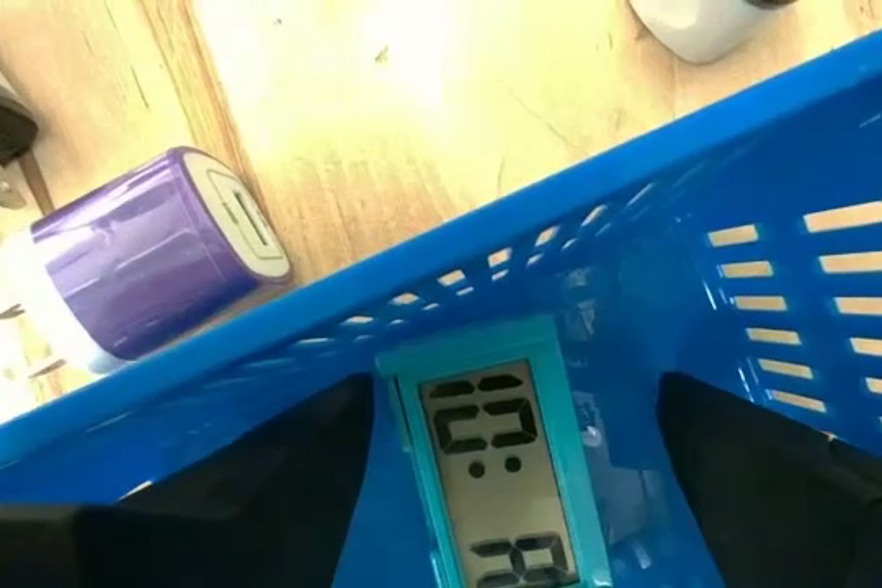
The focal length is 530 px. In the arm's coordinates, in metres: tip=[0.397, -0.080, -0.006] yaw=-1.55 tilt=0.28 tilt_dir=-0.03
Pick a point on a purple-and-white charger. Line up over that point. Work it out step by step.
Purple-and-white charger: at (151, 253)
Going straight down, the gripper lands at: (520, 390)
Gap right in the image ≈ -0.060 m
Gap up in the image ≈ 0.028 m
Image right, in the arm's axes = (cos(yaw), sin(yaw)) = (cos(-1.55), sin(-1.55)) = (0.021, -1.000)
Image up, in the arm's axes = (-sin(yaw), cos(yaw)) = (1.000, 0.021)
Move = gap right × image right + gap up × image up = -0.060 × (0.021, -1.000) + 0.028 × (1.000, 0.021) = (0.027, 0.061) m
Target = tip + move = (0.397, -0.080) + (0.027, 0.061) = (0.424, -0.019) m
Distance to move = √(0.027² + 0.061²) = 0.067 m
Lined up already (within 0.02 m)? 0.067 ≥ 0.02, so no
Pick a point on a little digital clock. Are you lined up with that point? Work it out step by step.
Little digital clock: at (492, 466)
Going straight down, the gripper lands at: (520, 390)
Gap right in the image ≈ -0.006 m
Gap up in the image ≈ -0.011 m
Image right, in the arm's axes = (cos(yaw), sin(yaw)) = (cos(-1.55), sin(-1.55)) = (0.021, -1.000)
Image up, in the arm's axes = (-sin(yaw), cos(yaw)) = (1.000, 0.021)
Move = gap right × image right + gap up × image up = -0.006 × (0.021, -1.000) + (-0.011) × (1.000, 0.021) = (-0.011, 0.006) m
Target = tip + move = (0.397, -0.080) + (-0.011, 0.006) = (0.386, -0.074) m
Distance to move = √((-0.011)² + 0.006²) = 0.013 m
Lined up (within 0.02 m)? 0.013 < 0.02, so yes
